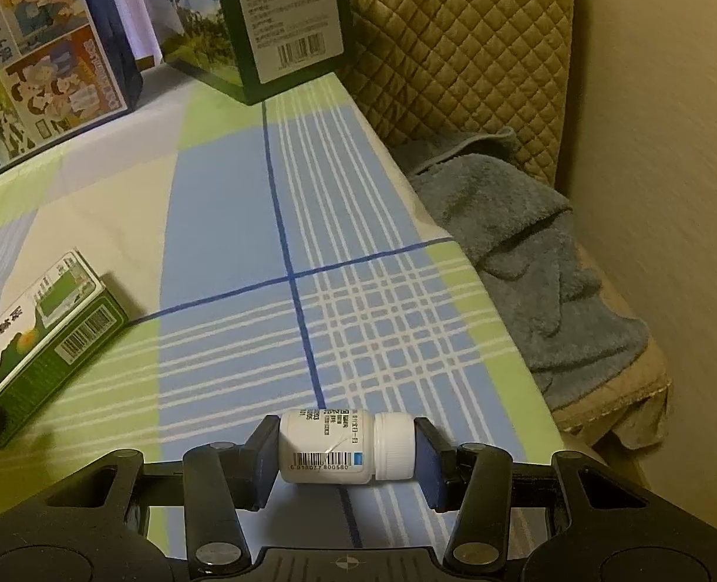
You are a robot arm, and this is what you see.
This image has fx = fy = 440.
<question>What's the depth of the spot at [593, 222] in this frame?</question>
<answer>around 0.737 m</answer>
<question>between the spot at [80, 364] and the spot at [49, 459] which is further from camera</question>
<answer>the spot at [80, 364]</answer>
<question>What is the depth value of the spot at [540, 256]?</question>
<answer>around 0.547 m</answer>
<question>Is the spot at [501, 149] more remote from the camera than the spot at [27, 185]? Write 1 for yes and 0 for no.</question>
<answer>1</answer>
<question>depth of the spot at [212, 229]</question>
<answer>around 0.264 m</answer>
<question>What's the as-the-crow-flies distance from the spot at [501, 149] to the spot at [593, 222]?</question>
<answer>around 0.281 m</answer>
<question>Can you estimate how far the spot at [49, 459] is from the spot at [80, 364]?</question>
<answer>around 0.056 m</answer>
